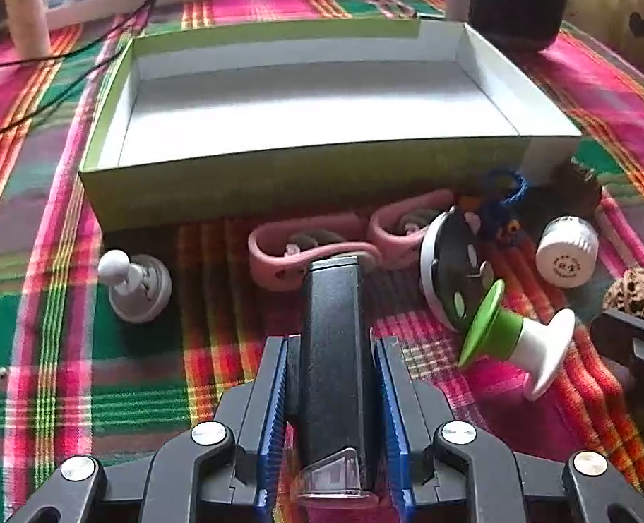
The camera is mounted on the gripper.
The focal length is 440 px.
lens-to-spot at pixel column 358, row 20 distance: 26 centimetres
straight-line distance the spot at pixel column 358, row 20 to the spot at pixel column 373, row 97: 6 centimetres
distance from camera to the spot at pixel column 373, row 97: 26 centimetres
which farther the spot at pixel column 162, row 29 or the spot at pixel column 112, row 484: the spot at pixel column 162, row 29
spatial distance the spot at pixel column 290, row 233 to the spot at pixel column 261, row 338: 4 centimetres
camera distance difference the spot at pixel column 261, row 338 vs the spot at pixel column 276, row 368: 5 centimetres
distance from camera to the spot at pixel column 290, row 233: 17 centimetres
